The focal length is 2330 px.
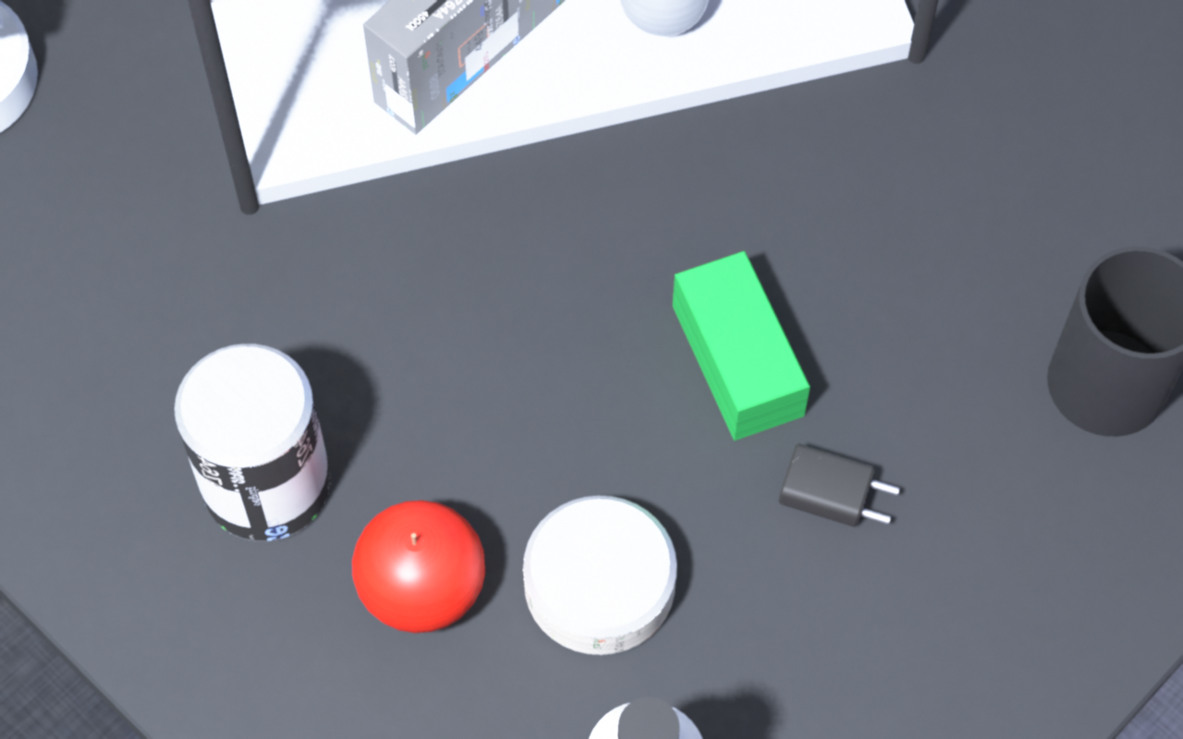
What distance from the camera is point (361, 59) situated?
57.56 inches

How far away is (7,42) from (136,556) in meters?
0.348

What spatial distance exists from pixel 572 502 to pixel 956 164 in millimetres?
343

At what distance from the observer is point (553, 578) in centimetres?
128.4

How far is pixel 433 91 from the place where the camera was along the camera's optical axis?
1.417m

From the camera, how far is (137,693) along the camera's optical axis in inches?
50.79

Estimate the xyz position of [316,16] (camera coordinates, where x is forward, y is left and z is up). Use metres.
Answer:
(1.477, 0.175, 0.225)

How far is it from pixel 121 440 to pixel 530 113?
322mm

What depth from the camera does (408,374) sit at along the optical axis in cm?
138.1

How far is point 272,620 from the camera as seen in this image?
51.57 inches

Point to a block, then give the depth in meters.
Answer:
(739, 345), 1.344 meters

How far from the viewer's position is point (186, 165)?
1.446 m

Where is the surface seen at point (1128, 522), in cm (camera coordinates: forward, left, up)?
(133.9, -31.0, -8.8)

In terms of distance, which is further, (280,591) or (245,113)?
(245,113)

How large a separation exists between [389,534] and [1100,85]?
1.814 ft

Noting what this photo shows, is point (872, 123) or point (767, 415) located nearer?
point (767, 415)

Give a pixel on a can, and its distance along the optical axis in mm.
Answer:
(254, 442), 1239 mm

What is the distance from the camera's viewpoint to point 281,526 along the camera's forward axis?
1.313m

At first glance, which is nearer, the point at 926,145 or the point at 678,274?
the point at 678,274
